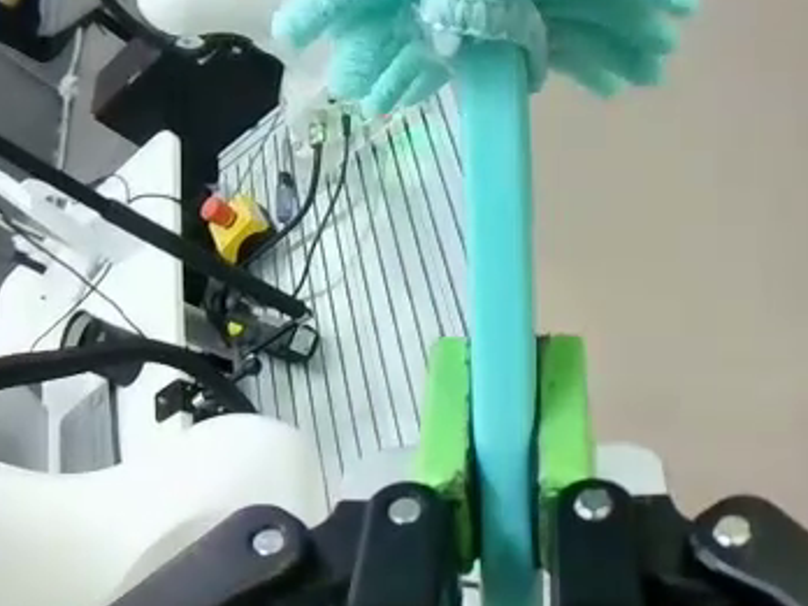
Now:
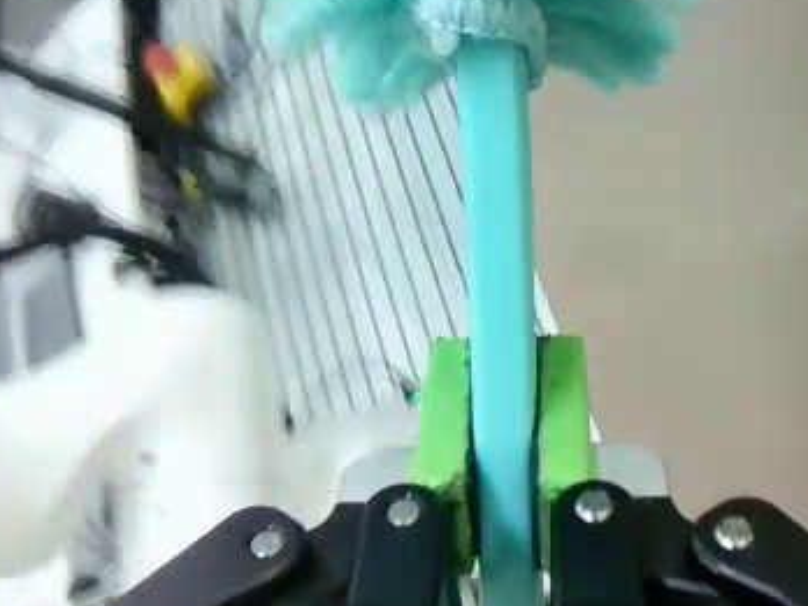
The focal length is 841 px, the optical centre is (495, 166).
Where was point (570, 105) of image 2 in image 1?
[605, 269]
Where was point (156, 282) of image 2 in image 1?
[198, 415]
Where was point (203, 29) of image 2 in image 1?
[259, 185]
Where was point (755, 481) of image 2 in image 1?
out of view
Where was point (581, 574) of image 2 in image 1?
on the gripper
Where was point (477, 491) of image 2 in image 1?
moved
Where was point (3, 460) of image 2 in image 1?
[53, 541]
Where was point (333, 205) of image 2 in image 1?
[374, 358]
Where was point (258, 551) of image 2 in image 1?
on the gripper
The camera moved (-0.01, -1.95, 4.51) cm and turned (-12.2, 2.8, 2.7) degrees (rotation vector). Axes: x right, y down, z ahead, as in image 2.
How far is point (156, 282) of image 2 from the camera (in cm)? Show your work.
In image 1: (198, 415)
Lens distortion: too large to triangulate
Estimated depth ~ 97.6 cm
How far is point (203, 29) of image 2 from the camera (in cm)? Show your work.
In image 1: (259, 185)
Lens distortion: too large to triangulate
Estimated depth ~ 120.8 cm
